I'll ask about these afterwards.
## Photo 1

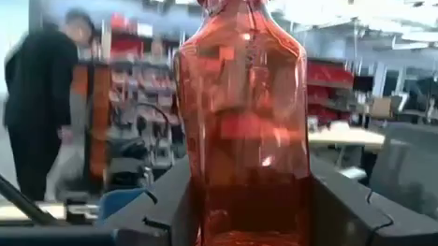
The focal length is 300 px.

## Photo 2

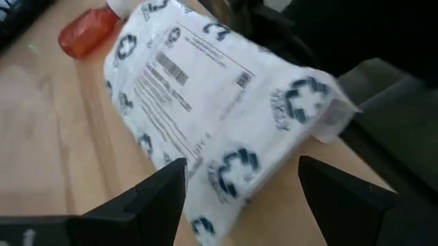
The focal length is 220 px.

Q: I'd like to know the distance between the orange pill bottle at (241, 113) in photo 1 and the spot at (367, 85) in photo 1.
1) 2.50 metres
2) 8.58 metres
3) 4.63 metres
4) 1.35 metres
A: 3) 4.63 metres
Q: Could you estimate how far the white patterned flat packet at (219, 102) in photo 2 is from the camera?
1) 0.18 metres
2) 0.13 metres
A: 2) 0.13 metres
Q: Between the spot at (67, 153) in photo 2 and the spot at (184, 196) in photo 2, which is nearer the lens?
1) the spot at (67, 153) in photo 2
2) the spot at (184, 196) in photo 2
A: 2) the spot at (184, 196) in photo 2
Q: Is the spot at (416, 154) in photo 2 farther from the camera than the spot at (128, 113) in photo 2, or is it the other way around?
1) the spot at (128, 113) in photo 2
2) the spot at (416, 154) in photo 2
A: 1) the spot at (128, 113) in photo 2
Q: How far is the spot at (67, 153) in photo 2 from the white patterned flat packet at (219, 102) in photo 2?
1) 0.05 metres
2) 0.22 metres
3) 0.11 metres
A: 2) 0.22 metres
